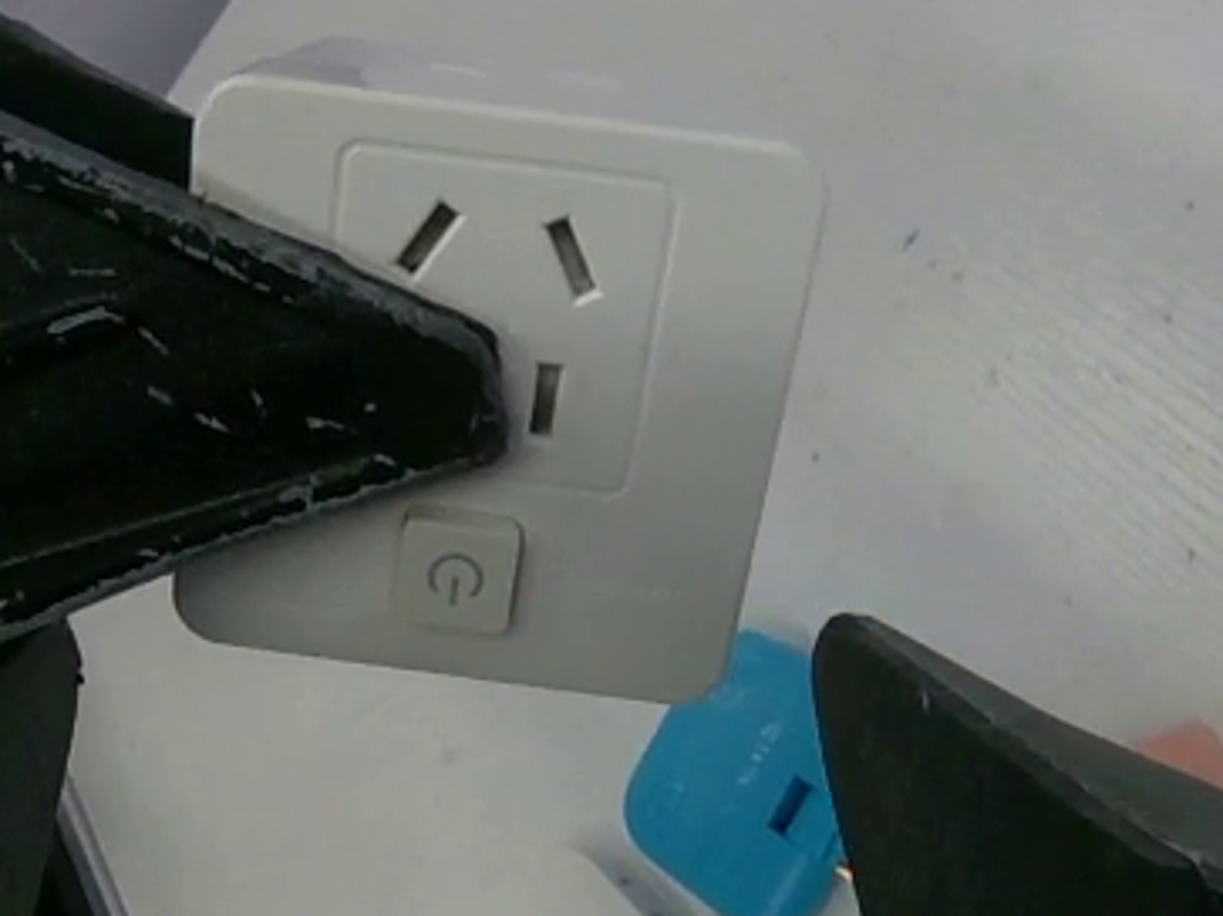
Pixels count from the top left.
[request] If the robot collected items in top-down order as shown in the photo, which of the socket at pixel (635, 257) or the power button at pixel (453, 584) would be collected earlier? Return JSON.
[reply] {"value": "the socket"}
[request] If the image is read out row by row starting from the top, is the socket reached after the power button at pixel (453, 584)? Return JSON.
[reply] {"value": "no"}
